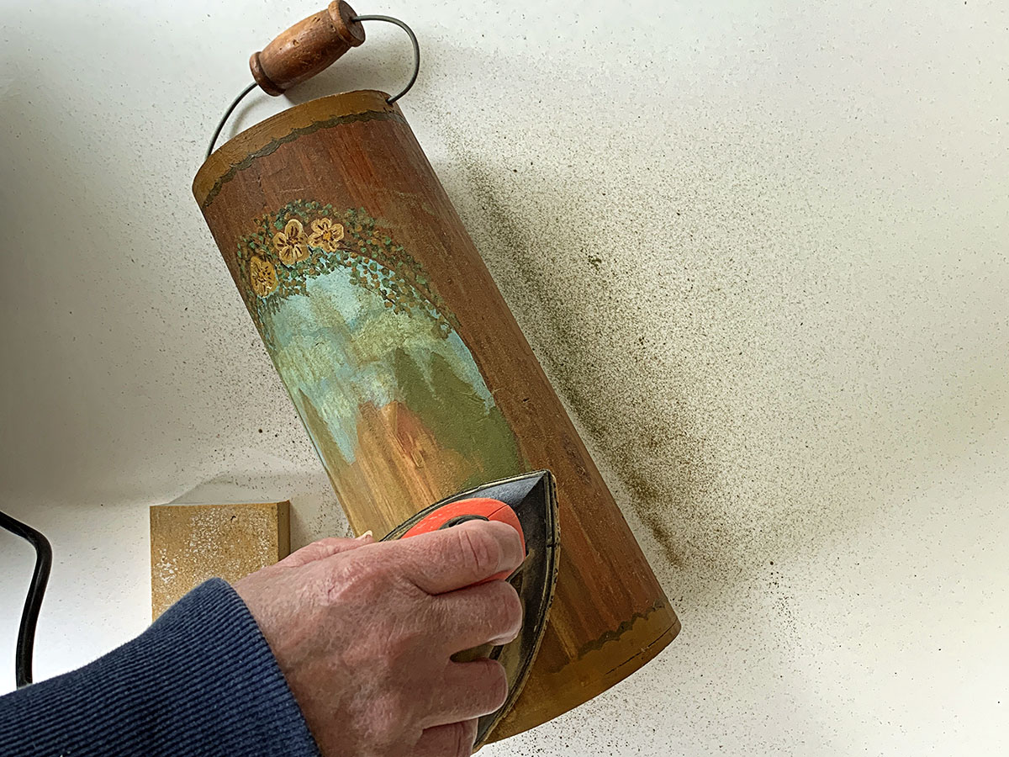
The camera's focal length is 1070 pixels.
Operator: Let me know the depth of the wooden cylindrical container at (419, 364). Measure in cm. Tell me briefly.
Robot: Estimated at 47.7 cm.
Operator: How much further away from here is the spot at pixel (786, 453) than the detail sander at (526, 579)? Measure in cm. Tell me briefly.
Robot: 14.4 cm behind.
Operator: Let me know the depth of the spot at pixel (377, 624). Measure in cm. Tell me briefly.
Robot: Somewhere near 34.3 cm.
Operator: Can you tell how far the spot at pixel (597, 169) is from the camera? Measure in cm. Tell me briefly.
Robot: Somewhere near 56.9 cm.
Operator: Estimate how far from the lens the spot at pixel (724, 596) is. Measure in cm. Tell me briefly.
Robot: About 54.4 cm.
